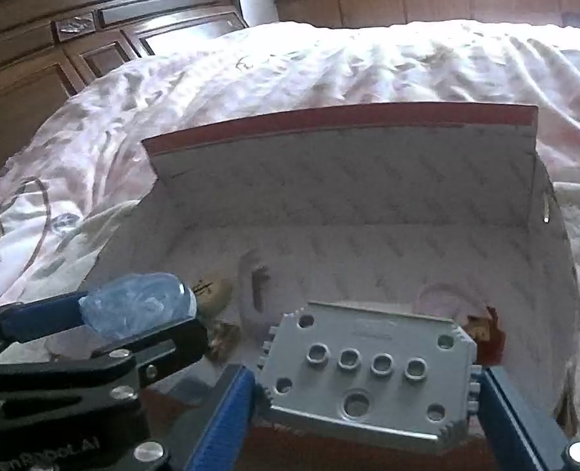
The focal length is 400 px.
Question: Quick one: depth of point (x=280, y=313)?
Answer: 23.6 cm.

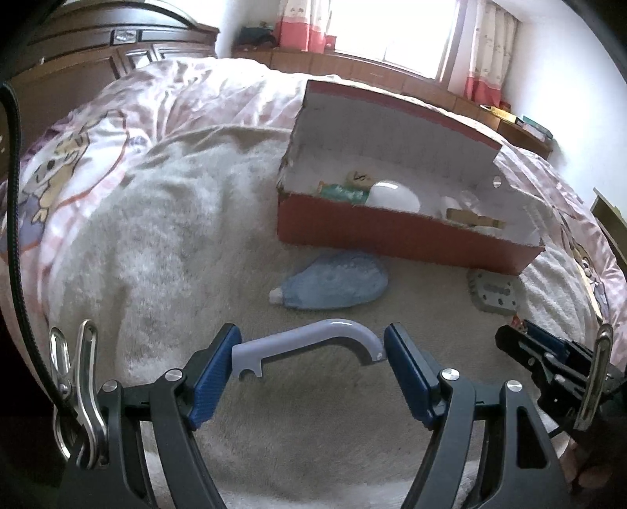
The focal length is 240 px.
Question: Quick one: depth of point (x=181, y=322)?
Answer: 13.5 cm.

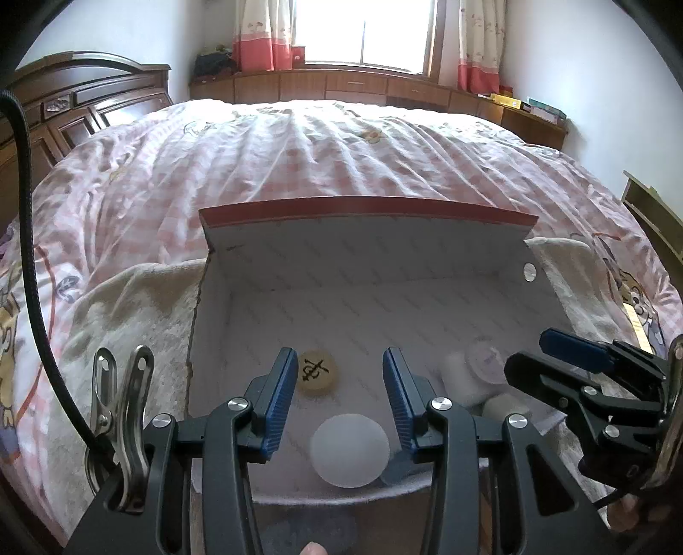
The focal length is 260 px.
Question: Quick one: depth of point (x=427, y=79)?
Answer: 194.4 cm.

